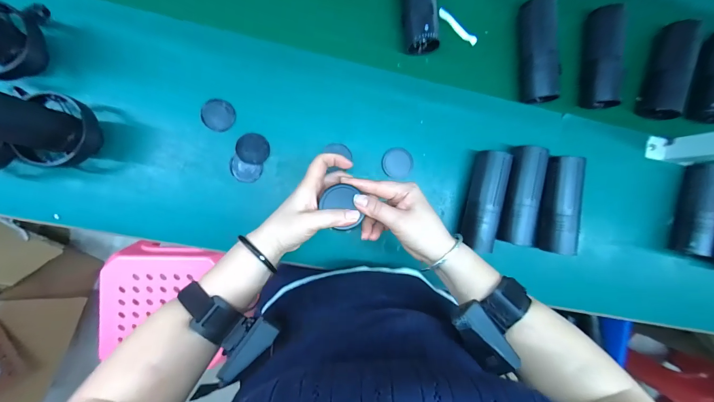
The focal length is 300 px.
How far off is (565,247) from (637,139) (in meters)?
0.27

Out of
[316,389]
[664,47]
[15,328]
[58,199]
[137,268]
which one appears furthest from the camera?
[15,328]

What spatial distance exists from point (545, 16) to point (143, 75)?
648 millimetres

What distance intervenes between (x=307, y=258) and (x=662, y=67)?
0.74m

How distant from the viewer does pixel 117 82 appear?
0.48 metres

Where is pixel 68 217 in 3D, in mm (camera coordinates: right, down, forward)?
(-444, 26, 466)

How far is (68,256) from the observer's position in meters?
0.94

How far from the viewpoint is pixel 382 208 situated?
0.33 m

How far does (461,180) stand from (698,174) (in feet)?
1.49

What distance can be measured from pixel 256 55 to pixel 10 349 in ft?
3.20

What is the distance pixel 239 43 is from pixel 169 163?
0.23 m

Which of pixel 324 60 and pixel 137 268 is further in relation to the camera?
pixel 137 268

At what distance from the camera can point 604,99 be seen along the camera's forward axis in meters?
0.52

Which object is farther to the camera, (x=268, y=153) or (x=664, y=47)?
(x=664, y=47)

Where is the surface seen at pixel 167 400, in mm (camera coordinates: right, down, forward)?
(-166, 175, 266)

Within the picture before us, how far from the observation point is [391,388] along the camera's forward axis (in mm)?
167

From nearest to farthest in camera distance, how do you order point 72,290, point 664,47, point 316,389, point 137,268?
1. point 316,389
2. point 664,47
3. point 137,268
4. point 72,290

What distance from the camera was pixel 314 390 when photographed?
16.5 cm

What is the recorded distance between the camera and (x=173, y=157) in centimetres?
48.2

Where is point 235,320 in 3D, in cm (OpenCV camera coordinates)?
(-12.2, 12.0, 30.5)

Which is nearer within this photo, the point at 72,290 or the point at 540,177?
the point at 540,177

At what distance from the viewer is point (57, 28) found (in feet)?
1.49

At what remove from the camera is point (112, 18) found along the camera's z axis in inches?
18.71
